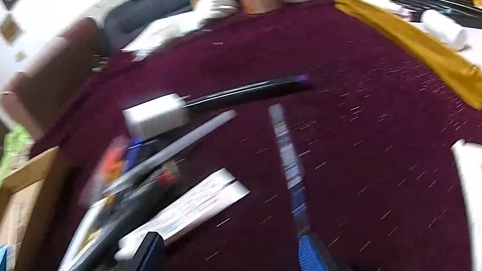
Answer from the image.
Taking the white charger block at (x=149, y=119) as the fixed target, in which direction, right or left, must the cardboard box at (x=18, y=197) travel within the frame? right
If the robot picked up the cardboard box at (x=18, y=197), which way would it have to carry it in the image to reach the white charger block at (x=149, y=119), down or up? up
